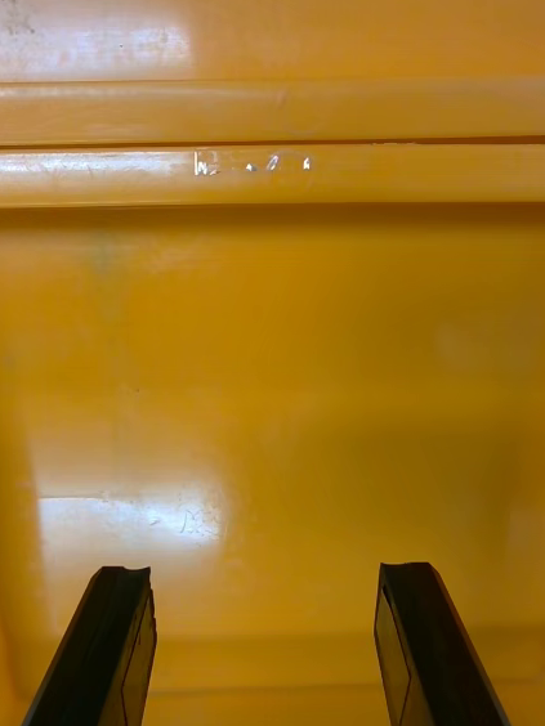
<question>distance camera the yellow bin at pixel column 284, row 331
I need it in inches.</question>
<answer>The depth is 8.6 in.</answer>
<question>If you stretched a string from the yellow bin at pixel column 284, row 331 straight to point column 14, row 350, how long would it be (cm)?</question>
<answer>Approximately 11.8 cm.</answer>
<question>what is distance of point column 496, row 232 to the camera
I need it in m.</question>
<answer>About 0.204 m.</answer>
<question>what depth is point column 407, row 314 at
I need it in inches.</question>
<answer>Depth: 8.5 in.</answer>
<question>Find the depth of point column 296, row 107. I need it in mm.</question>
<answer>Depth: 130 mm.</answer>
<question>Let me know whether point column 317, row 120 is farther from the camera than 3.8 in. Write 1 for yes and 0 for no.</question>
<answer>1</answer>
